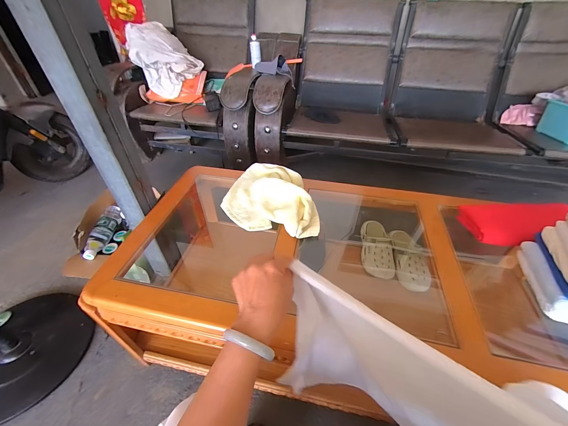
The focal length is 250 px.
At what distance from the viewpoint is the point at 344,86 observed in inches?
61.27

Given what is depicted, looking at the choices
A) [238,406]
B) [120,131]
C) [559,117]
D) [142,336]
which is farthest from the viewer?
[559,117]

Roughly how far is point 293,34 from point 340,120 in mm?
664

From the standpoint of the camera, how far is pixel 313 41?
1.522 m

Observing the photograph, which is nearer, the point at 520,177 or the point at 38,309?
the point at 38,309

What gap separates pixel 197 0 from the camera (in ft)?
5.040

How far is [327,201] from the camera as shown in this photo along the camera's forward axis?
1263mm

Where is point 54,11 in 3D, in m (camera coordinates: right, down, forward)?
(-0.431, -0.378, 0.475)

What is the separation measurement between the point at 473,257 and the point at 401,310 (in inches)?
12.68

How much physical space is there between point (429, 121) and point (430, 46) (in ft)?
1.385

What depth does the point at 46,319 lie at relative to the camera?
2.805ft

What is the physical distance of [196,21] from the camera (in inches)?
62.83

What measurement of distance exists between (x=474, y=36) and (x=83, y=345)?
2.267 meters

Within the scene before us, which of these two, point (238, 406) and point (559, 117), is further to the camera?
point (559, 117)

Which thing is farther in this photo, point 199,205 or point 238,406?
point 199,205

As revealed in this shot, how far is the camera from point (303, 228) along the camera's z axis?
67.8 centimetres

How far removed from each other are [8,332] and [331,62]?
1.916 m

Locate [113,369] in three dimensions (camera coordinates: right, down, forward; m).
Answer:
(-0.537, 0.494, 0.797)

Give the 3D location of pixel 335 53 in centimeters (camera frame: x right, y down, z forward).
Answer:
(31.4, -96.2, 152.5)

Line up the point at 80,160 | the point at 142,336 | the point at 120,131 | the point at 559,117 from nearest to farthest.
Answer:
1. the point at 120,131
2. the point at 142,336
3. the point at 559,117
4. the point at 80,160

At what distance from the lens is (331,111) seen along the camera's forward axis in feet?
4.679

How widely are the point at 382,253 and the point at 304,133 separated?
0.681 meters

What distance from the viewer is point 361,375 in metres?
0.455
